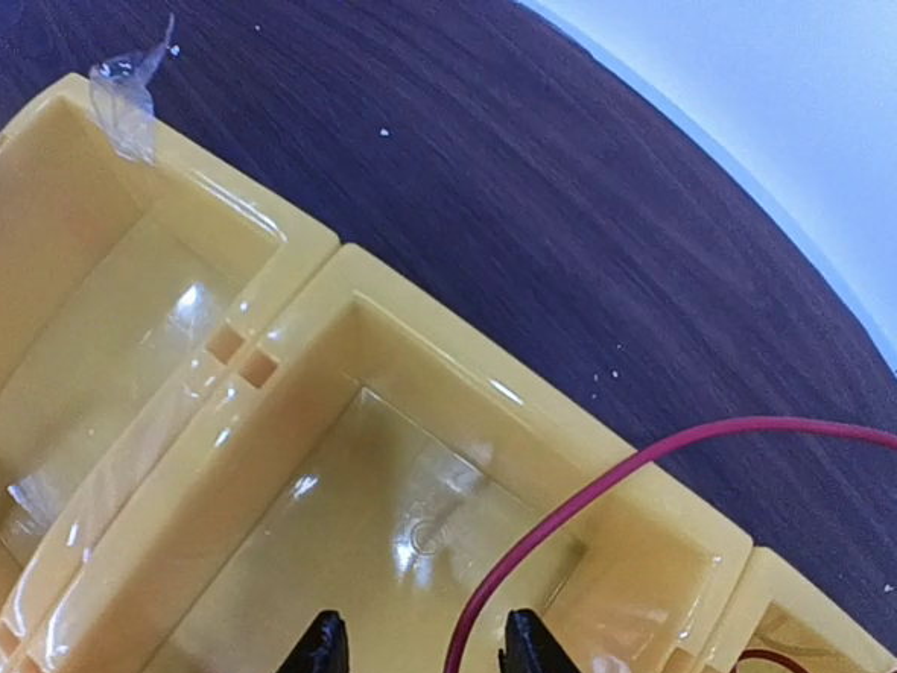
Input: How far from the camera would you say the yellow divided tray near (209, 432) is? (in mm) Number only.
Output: 95
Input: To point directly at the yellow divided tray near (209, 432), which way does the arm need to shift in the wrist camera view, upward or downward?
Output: up
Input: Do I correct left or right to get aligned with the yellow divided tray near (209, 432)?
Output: left
